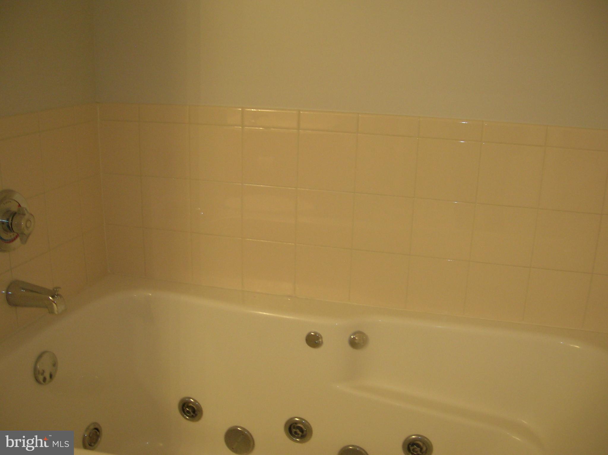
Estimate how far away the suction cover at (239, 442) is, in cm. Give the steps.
Edges: (224, 440), (254, 440)
Physical span: about 8.4 cm
Apparent span = 254 - 224 = 30 px
Focal length: about 600 px
Distance from the camera = focal length * physical span / apparent span = 600 * 8.4 / 30 = 168.0 cm
